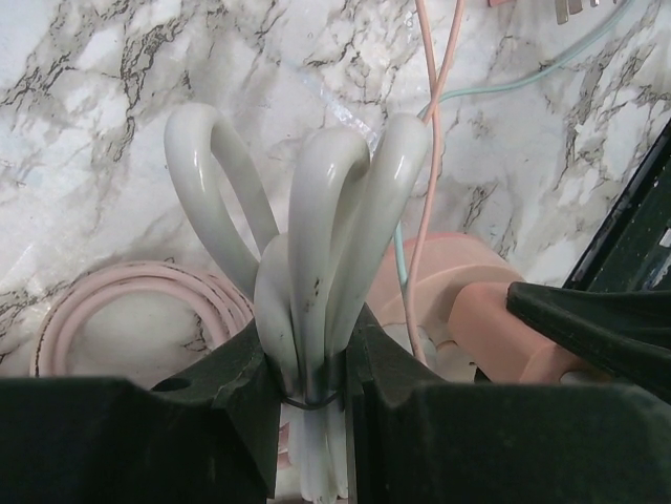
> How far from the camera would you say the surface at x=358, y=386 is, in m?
0.074 meters
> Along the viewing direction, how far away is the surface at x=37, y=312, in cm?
18.5 centimeters
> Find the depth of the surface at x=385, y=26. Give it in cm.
21.4 centimeters
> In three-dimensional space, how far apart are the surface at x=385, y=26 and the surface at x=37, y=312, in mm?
220 millimeters
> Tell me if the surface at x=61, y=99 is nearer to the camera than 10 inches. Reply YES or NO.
YES
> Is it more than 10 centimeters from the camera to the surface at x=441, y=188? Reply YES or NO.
YES
